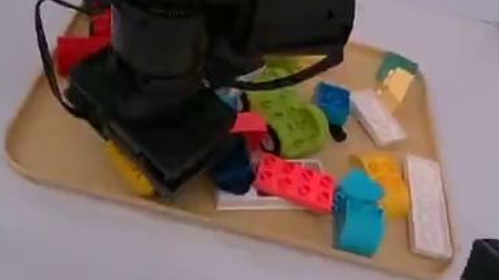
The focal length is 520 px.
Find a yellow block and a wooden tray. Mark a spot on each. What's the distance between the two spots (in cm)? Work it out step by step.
Yellow block: pixel (382, 167), depth ≈ 45.7 cm
Wooden tray: pixel (53, 148), depth ≈ 41.9 cm
Difference in the image plane ≈ 27.9 cm
Depth difference = 45.7 − 41.9 = 3.8 cm
Total distance = √(difference in the image plane² + depth difference²) = √(27.9² + 3.8²) = 28.2 cm
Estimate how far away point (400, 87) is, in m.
0.519
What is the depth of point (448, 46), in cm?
64.9
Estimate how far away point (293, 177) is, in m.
0.419
